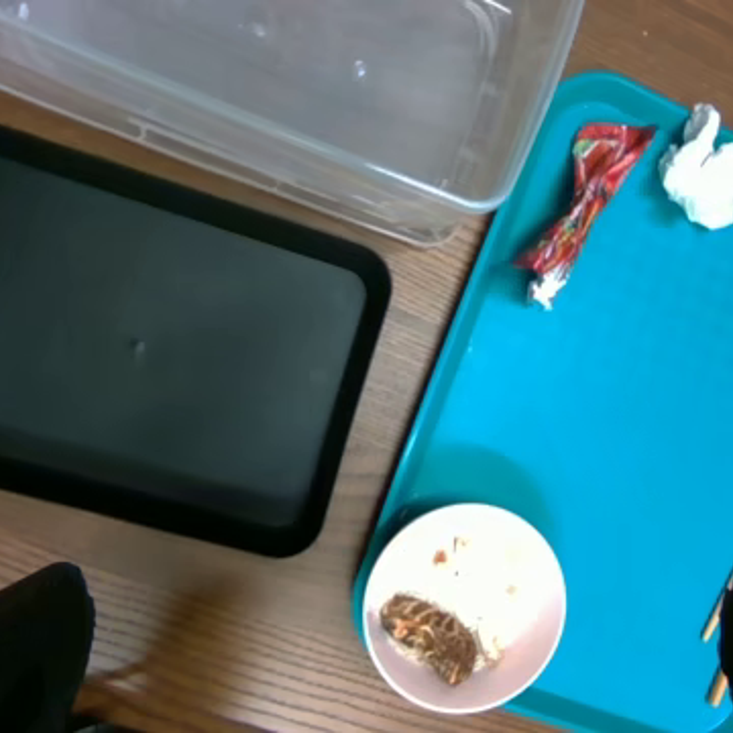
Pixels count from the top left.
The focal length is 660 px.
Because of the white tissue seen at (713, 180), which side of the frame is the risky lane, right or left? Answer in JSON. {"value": "right"}
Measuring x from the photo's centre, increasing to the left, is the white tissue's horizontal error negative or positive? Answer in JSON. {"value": "negative"}
